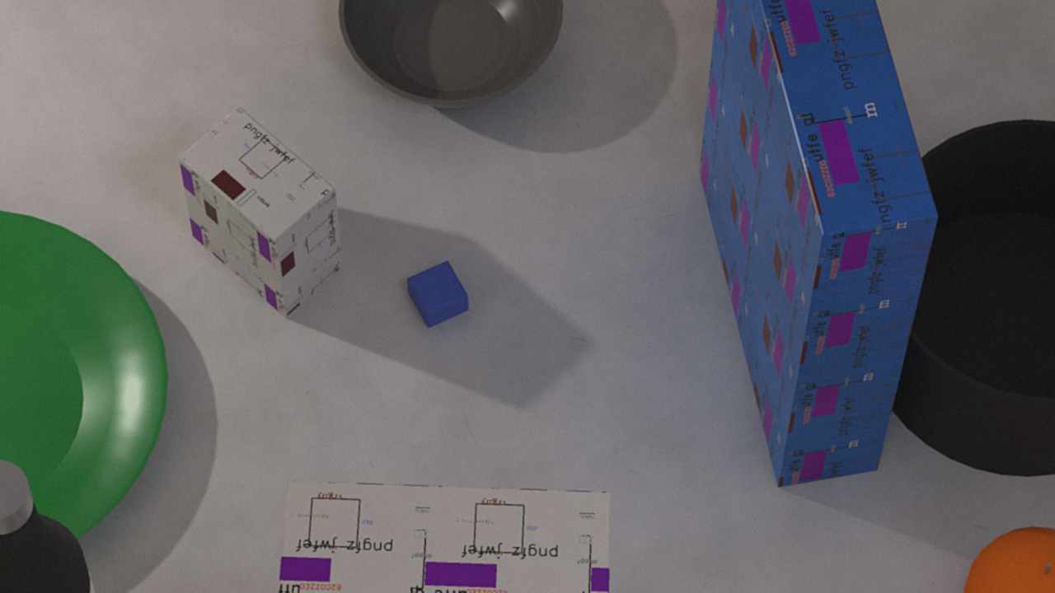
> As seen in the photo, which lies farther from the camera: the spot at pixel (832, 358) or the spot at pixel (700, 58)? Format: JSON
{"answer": "spot at pixel (700, 58)"}
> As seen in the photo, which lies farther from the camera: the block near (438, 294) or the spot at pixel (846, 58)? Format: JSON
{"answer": "block near (438, 294)"}
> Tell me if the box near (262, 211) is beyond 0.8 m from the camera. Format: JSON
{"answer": true}
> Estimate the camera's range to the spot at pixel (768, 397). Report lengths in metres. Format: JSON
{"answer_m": 1.70}
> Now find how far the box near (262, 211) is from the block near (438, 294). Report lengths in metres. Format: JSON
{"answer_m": 0.12}
